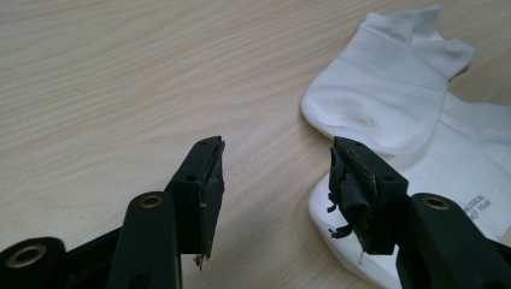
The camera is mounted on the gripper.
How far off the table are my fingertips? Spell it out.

Three centimetres.

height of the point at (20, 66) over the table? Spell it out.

Zero centimetres.

